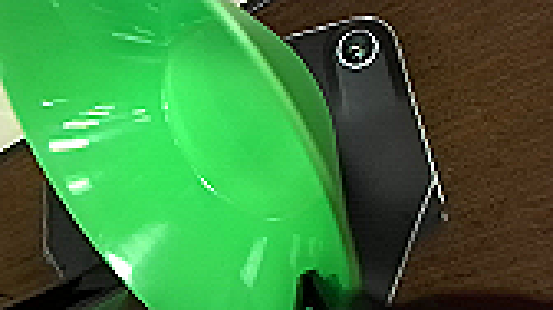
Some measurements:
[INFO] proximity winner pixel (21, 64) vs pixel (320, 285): pixel (320, 285)
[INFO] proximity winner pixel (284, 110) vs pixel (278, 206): pixel (284, 110)
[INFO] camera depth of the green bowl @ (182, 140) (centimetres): 19.8
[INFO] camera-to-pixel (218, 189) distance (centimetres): 19.9
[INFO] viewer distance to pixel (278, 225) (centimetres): 17.8
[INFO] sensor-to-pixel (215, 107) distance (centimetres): 17.6
